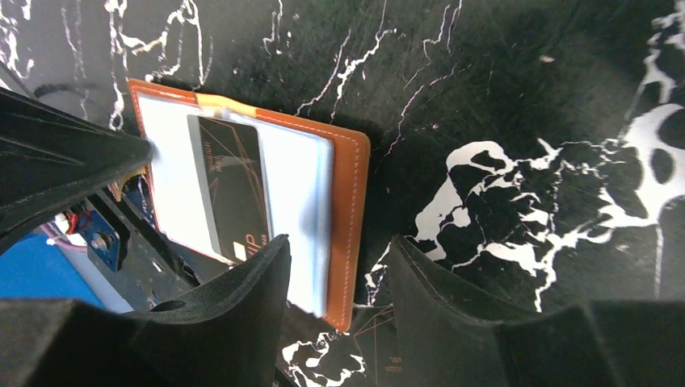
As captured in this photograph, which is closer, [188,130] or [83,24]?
[188,130]

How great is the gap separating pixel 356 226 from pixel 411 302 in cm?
5.6

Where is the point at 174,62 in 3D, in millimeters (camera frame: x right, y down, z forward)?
(-90, -72, 185)

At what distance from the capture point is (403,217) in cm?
14.7

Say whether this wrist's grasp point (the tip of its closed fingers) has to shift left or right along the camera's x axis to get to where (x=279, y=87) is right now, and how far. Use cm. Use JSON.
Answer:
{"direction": "left", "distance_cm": 2.6}

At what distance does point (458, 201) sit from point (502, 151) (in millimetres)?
24

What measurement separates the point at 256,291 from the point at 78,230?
0.353 metres

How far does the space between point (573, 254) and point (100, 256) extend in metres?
0.393

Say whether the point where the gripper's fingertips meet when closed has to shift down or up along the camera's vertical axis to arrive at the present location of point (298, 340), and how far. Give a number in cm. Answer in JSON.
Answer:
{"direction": "down", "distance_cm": 7.4}

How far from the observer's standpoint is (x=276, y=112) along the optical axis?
15.4cm

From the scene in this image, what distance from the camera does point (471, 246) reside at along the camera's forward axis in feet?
0.445

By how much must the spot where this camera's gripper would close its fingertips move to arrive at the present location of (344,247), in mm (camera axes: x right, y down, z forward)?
(3, 4, 9)

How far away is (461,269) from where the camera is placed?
142mm

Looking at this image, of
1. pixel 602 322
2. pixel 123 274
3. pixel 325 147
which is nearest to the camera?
pixel 602 322

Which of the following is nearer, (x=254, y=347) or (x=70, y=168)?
(x=254, y=347)

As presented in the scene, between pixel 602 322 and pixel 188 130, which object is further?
pixel 188 130

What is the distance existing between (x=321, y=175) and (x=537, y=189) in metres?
0.080

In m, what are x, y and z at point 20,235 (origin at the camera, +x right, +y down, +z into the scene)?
(-0.158, 0.019, 0.169)

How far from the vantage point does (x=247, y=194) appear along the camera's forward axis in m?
0.176

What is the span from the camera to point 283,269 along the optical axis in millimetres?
130

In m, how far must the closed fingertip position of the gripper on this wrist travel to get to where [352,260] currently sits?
0.017

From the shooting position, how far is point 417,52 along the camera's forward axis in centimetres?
11.8

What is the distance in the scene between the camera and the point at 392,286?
14.1cm

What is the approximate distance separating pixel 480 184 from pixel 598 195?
35mm

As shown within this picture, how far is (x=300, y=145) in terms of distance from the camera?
14.6cm

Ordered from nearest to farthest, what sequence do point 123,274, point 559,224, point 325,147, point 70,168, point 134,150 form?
point 559,224 → point 325,147 → point 70,168 → point 134,150 → point 123,274

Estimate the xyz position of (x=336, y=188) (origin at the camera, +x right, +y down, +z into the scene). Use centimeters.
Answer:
(-0.3, -0.4, 14.8)
